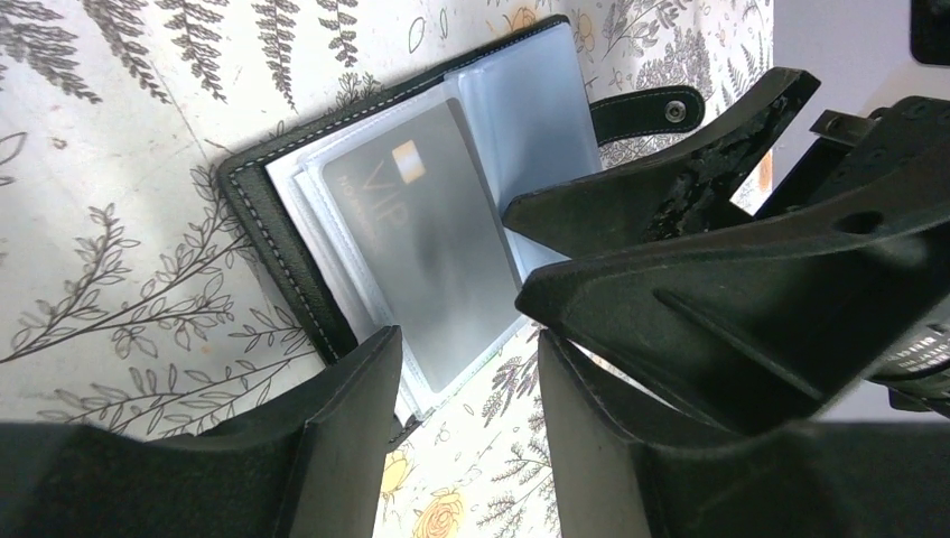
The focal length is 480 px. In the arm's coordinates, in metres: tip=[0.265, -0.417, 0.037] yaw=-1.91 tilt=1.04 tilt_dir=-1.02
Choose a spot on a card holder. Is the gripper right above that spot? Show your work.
Card holder: pixel (539, 133)
Spot straight below the gripper: (425, 323)
Error right in the picture ≈ 0.057 m
Error up in the picture ≈ 0.068 m
Picture right, in the arm's axes = (cos(yaw), sin(yaw)) = (cos(-1.91), sin(-1.91)) = (-0.333, -0.943)
Picture up, in the arm's axes = (-sin(yaw), cos(yaw)) = (0.943, -0.333)
Move = error right · picture right + error up · picture up = 0.057 · (-0.333, -0.943) + 0.068 · (0.943, -0.333) = (0.045, -0.076) m
Target = tip + move = (0.265, -0.417) + (0.045, -0.076) = (0.310, -0.493) m
Distance to move = √(0.045² + (-0.076)²) = 0.088 m
Lined up (within 0.02 m)? 0.088 ≥ 0.02, so no
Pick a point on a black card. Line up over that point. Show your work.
Black card: pixel (407, 187)
Spot straight below the gripper: (425, 323)
Error right in the picture ≈ -0.006 m
Error up in the picture ≈ 0.045 m
Picture right, in the arm's axes = (cos(yaw), sin(yaw)) = (cos(-1.91), sin(-1.91)) = (-0.333, -0.943)
Picture up, in the arm's axes = (-sin(yaw), cos(yaw)) = (0.943, -0.333)
Move = error right · picture right + error up · picture up = -0.006 · (-0.333, -0.943) + 0.045 · (0.943, -0.333) = (0.044, -0.009) m
Target = tip + move = (0.265, -0.417) + (0.044, -0.009) = (0.309, -0.426) m
Distance to move = √(0.044² + (-0.009)²) = 0.045 m
Already lined up (within 0.02 m)? 0.045 ≥ 0.02, so no
